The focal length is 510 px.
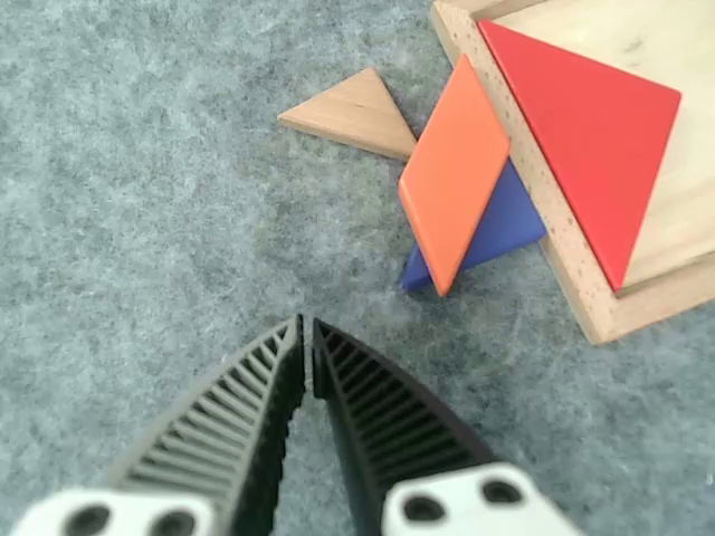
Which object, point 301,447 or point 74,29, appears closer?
point 301,447

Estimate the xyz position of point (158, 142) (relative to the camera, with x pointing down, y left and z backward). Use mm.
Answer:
(-34, 54, -146)

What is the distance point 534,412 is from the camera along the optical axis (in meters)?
0.137

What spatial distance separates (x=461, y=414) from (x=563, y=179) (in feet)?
0.230

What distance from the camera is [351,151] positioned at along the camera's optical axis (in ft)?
0.479

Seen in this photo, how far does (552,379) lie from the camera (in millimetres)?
138

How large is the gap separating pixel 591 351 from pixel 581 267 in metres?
0.024

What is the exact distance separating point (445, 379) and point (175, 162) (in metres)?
0.097

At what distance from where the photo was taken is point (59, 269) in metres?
0.138

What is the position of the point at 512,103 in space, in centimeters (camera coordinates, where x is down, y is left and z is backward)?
(-4.5, -4.7, -14.5)

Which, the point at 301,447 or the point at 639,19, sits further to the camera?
the point at 639,19

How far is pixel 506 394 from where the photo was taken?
0.450 feet

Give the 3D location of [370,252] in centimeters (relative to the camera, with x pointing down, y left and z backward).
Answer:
(-0.3, -0.7, -14.2)

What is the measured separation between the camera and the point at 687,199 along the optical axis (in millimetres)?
144

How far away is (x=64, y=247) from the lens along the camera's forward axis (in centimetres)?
14.0

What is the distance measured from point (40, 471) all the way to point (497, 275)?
131 millimetres

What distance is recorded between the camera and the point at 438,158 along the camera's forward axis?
125 mm

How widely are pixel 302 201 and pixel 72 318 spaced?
6.9 centimetres

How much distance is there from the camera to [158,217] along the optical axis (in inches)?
5.59

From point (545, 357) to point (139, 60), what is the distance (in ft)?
0.474
